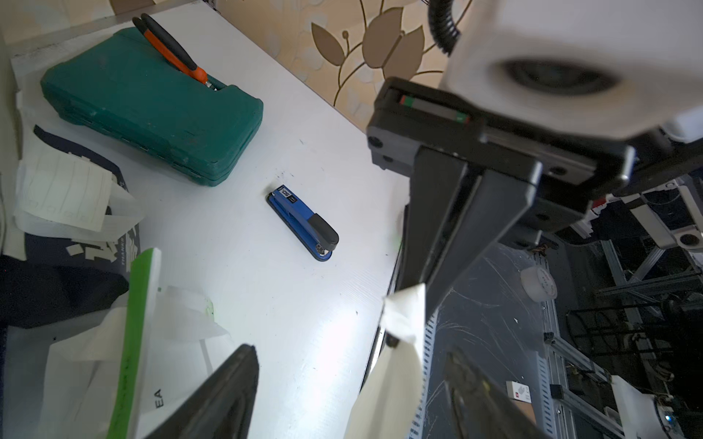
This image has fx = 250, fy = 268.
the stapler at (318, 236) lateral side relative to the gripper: left
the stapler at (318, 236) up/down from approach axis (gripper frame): 13.5 centimeters down
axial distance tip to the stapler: 31.2 centimeters
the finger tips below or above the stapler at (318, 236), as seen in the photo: below
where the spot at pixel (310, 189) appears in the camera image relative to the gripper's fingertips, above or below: above
